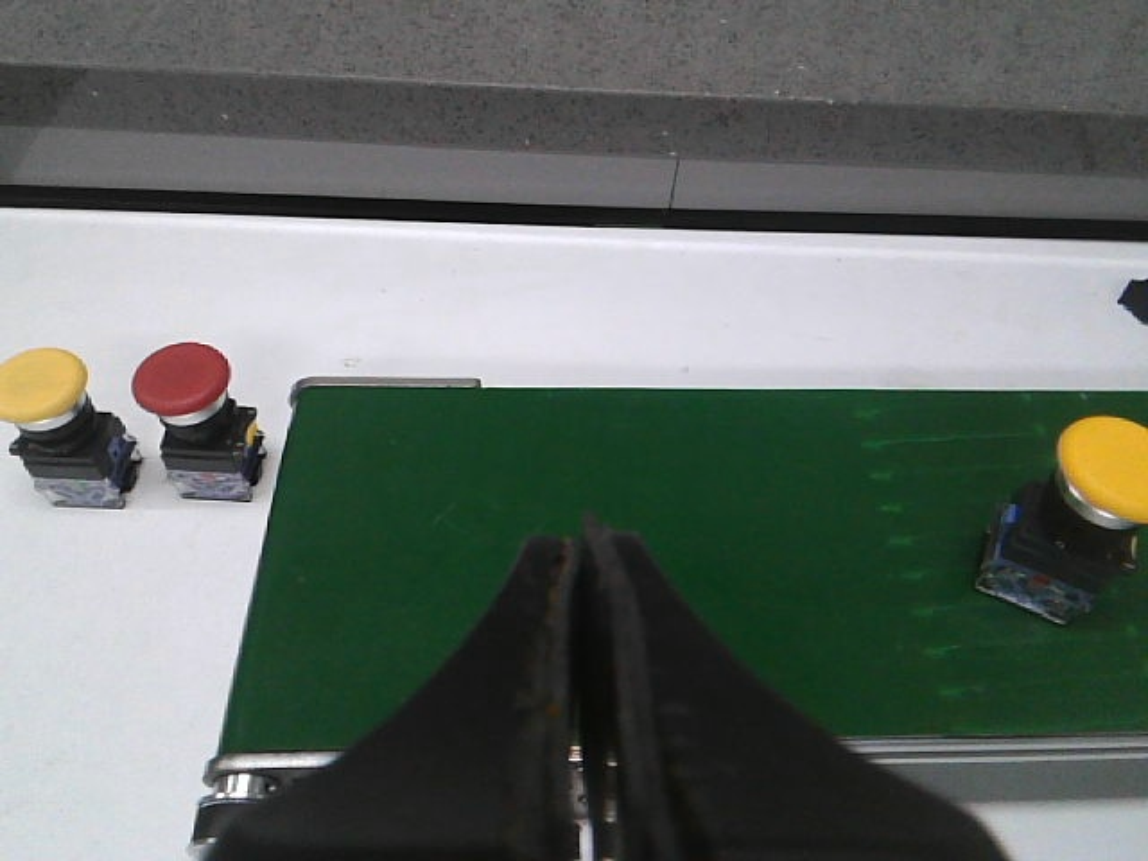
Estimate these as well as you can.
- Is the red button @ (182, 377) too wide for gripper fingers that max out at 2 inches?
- No.
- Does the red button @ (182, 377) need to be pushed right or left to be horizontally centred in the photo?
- Right.
